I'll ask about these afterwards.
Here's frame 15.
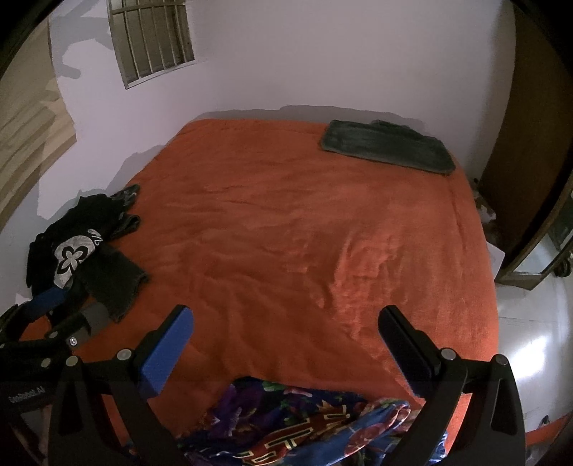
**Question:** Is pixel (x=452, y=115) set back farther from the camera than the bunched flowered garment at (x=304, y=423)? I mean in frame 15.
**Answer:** yes

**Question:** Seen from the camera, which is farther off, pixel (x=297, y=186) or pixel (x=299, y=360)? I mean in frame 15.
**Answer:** pixel (x=297, y=186)

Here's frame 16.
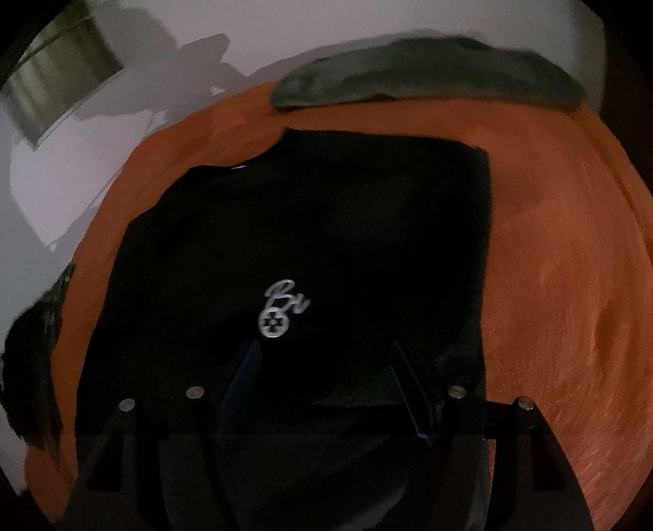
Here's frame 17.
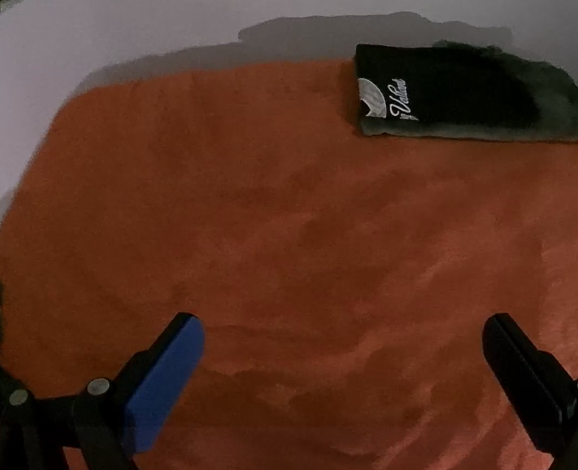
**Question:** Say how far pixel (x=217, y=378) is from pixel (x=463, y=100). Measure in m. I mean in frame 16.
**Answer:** 0.462 meters

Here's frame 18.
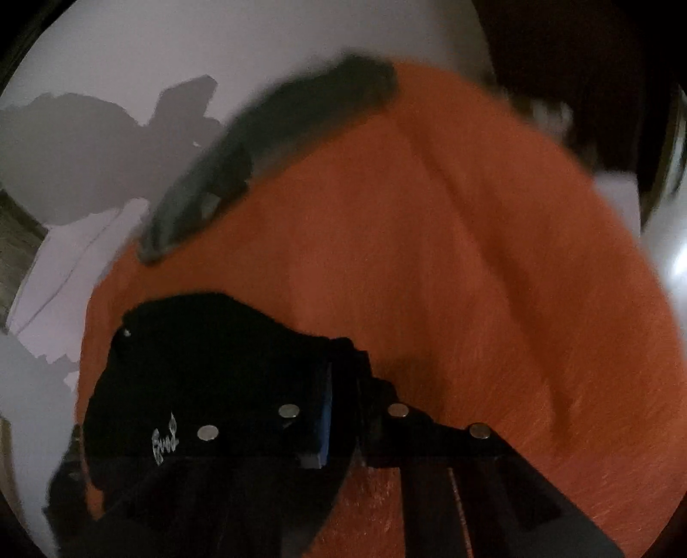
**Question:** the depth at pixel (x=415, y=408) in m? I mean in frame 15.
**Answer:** 0.274 meters

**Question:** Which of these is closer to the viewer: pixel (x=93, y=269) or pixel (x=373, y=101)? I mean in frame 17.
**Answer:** pixel (x=93, y=269)

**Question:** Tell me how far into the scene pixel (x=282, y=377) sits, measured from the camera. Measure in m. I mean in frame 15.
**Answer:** 0.357 meters

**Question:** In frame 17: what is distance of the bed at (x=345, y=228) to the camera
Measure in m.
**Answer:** 0.462 meters

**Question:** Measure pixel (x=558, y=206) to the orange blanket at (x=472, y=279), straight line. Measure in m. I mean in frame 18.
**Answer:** 0.097 meters

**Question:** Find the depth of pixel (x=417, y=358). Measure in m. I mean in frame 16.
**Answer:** 0.095 meters

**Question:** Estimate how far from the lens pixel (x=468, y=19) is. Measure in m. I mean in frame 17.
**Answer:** 0.756 meters

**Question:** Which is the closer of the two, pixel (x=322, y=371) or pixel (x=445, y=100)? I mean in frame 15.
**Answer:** pixel (x=322, y=371)

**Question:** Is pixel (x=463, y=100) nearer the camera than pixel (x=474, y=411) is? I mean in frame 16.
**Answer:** no

